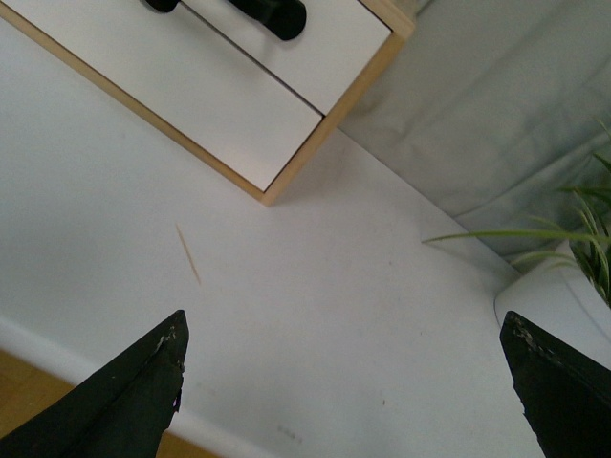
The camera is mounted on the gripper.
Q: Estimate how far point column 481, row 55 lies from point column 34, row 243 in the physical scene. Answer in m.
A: Roughly 0.502 metres
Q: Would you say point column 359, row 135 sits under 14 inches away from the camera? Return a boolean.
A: False
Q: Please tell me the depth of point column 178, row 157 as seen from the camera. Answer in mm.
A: Roughly 353 millimetres
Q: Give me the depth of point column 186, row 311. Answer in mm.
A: Roughly 270 millimetres
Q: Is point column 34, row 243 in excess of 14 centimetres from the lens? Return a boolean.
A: True
